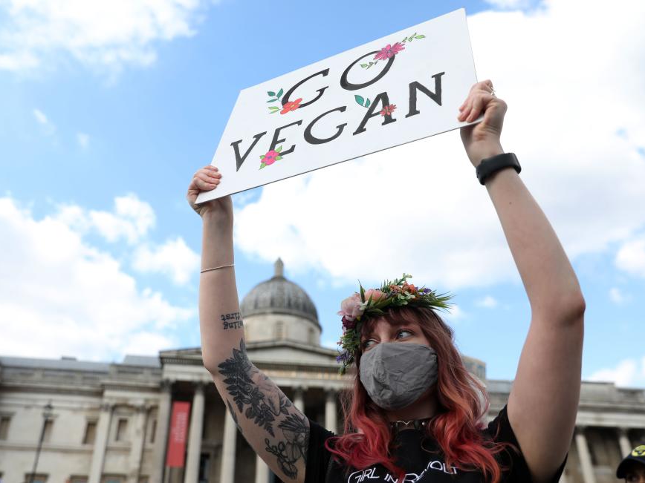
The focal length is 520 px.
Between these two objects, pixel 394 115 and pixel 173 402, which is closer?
pixel 394 115

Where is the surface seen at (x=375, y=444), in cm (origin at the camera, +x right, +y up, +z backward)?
(21, -82, -211)

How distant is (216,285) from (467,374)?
4.11 ft

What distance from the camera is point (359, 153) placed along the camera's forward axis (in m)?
2.34

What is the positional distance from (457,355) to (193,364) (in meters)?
35.4

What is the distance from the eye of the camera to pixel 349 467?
213 centimetres

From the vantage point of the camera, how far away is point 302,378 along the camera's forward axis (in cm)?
3558

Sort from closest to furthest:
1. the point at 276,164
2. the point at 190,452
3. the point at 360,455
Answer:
the point at 360,455 < the point at 276,164 < the point at 190,452

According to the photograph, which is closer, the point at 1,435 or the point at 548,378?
the point at 548,378

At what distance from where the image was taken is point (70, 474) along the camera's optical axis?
35708 mm

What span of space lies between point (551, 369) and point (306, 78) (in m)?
2.01

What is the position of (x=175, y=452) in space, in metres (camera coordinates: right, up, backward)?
(-8.95, -12.91, -31.82)

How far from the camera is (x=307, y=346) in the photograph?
125ft

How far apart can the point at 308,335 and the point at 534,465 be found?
43461 mm

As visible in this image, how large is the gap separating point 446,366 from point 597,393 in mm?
47105

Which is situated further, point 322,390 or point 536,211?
point 322,390

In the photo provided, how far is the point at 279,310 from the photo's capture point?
44410 mm

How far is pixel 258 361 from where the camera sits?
116ft

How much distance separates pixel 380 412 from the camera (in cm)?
235

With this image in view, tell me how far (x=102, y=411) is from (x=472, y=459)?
40.5 meters

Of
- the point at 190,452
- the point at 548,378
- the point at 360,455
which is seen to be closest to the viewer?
the point at 548,378

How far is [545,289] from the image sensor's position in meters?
1.72

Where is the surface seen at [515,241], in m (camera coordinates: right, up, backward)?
(0.67, 0.00, -1.82)
